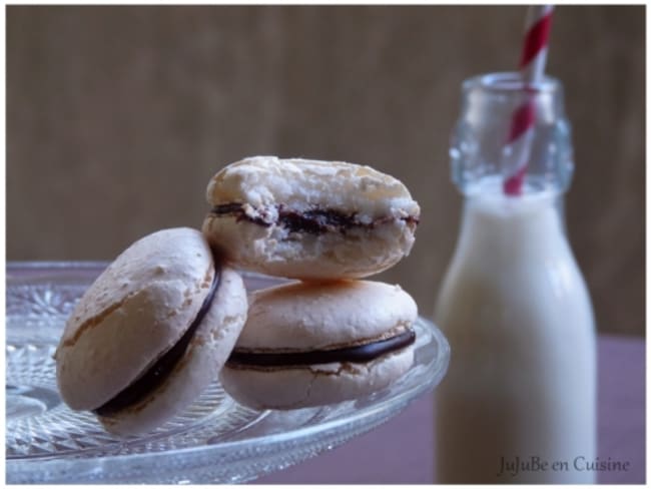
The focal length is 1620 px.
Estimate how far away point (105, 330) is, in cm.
39.1
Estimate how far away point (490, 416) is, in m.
0.526
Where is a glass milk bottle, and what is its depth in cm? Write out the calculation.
Location: (516, 305)
Edges: (510, 73), (519, 482)
Size in the image = √((519 − 510)² + (482 − 73)²) = 409 px
Real size ≈ 13.4 cm
Distance from the camera = focal length × real size ÷ size in the image = 1620 × 13.4 ÷ 409 = 53.1 cm
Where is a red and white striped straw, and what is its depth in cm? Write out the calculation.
Location: (528, 107)
Edges: (510, 193), (542, 5)
Size in the image = √((542 − 510)² + (193 − 5)²) = 191 px
Real size ≈ 6.2 cm
Distance from the camera = focal length × real size ÷ size in the image = 1620 × 6.2 ÷ 191 = 52.6 cm
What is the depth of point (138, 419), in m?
0.395
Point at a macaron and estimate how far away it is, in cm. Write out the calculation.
Location: (308, 218)
Edges: (210, 210), (415, 226)
Size in the image = √((415 − 210)² + (226 − 210)²) = 206 px
Real size ≈ 5.3 cm
Distance from the camera = focal length × real size ÷ size in the image = 1620 × 5.3 ÷ 206 = 41.7 cm
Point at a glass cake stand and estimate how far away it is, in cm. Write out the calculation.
Location: (185, 436)
Edges: (8, 388), (432, 388)
Size in the image = 432 − 8 = 424 px
Real size ≈ 10.7 cm
Distance from the camera = focal length × real size ÷ size in the image = 1620 × 10.7 ÷ 424 = 40.9 cm
